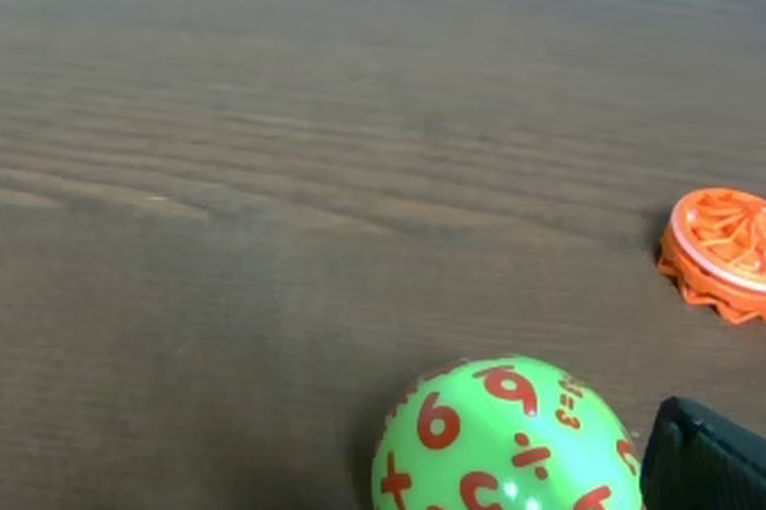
- required lateral move for the green ball: Right.
- Euclidean distance to the orange toy from fingertips: 0.238 metres.
- Wrist-cam up/down from the gripper's centerline toward the green ball: Down.
- gripper approach offset of the green ball: 0.044 metres.
